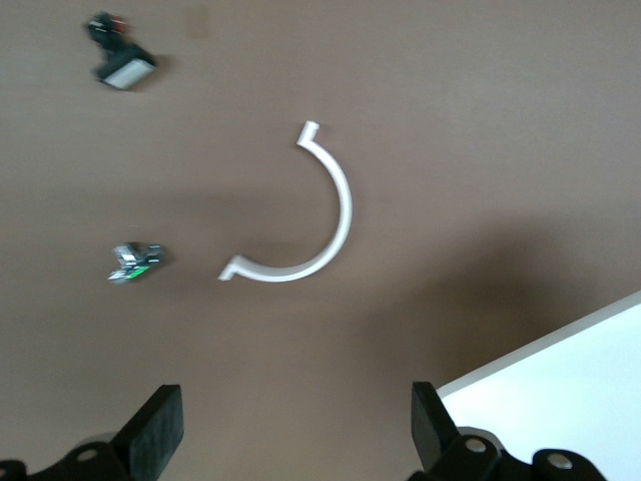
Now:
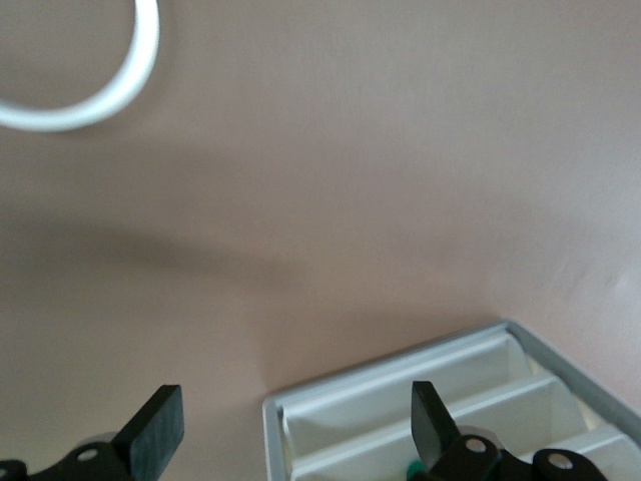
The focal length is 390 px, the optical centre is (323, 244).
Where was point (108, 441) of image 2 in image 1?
on the gripper
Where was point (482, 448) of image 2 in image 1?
on the gripper
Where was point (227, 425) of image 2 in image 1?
hidden
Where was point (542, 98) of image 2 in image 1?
out of view
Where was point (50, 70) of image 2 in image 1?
[291, 241]
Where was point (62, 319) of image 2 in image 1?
[309, 394]
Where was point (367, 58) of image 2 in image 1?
[493, 176]
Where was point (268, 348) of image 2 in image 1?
hidden
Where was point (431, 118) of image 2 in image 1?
[554, 203]
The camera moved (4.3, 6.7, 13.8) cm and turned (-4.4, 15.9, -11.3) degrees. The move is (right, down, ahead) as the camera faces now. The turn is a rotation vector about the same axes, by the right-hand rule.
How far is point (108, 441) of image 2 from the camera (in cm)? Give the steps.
Match in image 1: it moves with the camera, so can't triangulate
Estimated depth ≈ 11.1 cm
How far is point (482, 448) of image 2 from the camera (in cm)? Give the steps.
Match in image 1: it moves with the camera, so can't triangulate
Estimated depth ≈ 10.2 cm
